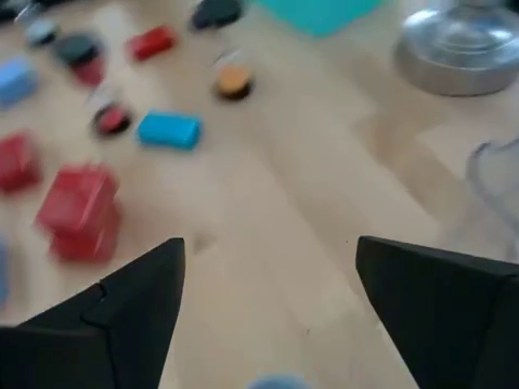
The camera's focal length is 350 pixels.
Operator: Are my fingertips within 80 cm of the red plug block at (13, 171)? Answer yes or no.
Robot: Yes
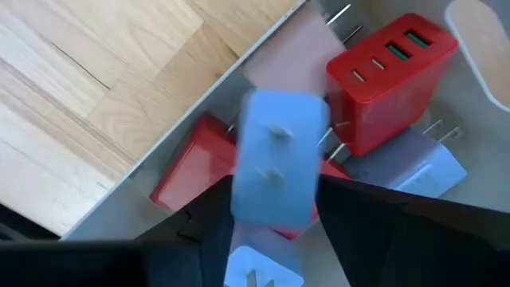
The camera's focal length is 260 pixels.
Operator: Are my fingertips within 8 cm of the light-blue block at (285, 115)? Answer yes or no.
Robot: Yes
